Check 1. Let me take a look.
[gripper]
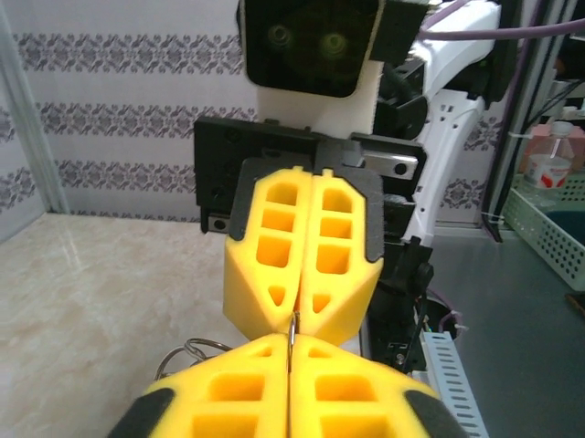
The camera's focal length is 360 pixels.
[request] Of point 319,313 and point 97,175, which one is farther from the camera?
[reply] Point 97,175.
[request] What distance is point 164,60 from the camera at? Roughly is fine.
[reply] 71 cm.
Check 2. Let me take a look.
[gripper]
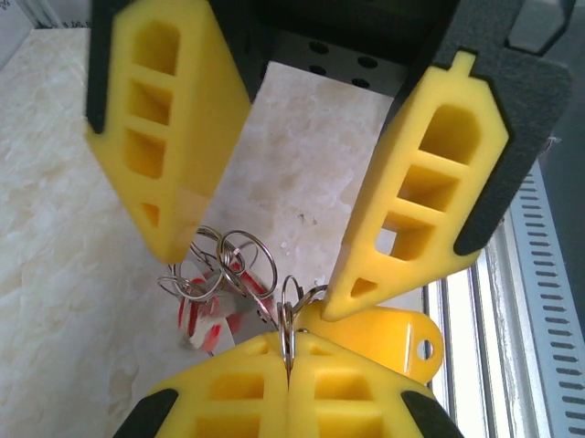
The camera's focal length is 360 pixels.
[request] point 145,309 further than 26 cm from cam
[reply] Yes.
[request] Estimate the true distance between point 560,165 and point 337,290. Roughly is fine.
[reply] 44 cm.
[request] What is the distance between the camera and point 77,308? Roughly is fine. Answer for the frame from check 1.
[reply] 56 cm.
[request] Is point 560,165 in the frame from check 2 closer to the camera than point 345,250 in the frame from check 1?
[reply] No.
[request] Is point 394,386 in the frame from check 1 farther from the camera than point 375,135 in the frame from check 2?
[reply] No.
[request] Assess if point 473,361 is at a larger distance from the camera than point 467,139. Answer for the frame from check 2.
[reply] Yes.
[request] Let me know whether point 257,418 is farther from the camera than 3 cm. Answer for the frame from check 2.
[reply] Yes.
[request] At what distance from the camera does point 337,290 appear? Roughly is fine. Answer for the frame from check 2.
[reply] 9 cm.
